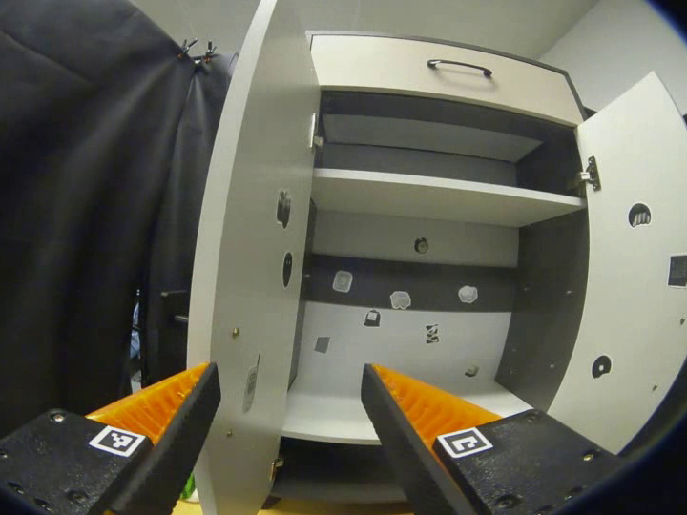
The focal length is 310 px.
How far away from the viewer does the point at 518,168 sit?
2.100ft

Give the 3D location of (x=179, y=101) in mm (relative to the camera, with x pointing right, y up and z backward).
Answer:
(-444, 494, -655)

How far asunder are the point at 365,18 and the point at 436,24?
443 mm

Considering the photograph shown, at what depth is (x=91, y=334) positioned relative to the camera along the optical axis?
0.42 meters

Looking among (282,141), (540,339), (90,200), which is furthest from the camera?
(540,339)

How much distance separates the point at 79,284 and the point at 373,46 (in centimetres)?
72.4

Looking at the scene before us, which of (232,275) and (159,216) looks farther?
(159,216)

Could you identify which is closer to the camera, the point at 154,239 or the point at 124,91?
the point at 124,91

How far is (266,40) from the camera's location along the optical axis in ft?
0.47

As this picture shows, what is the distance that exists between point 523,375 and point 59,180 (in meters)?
0.98

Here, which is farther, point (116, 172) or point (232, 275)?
point (116, 172)

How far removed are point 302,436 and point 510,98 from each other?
69.9 centimetres

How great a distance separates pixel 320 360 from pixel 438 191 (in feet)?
1.54

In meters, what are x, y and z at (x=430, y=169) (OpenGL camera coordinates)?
(0.212, 0.229, -0.672)

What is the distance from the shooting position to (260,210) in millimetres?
181

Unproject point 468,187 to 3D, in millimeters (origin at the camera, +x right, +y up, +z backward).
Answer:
(190, 113, -417)

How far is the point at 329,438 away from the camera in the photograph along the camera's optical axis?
1.266 ft

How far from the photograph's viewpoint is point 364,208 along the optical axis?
616 millimetres

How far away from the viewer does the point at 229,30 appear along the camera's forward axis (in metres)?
1.25

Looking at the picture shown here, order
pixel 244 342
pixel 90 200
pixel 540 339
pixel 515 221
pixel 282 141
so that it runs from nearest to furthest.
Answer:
1. pixel 244 342
2. pixel 282 141
3. pixel 90 200
4. pixel 540 339
5. pixel 515 221

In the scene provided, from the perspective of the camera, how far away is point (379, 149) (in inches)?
26.56

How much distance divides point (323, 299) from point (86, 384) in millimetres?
558

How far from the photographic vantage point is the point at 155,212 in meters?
0.61
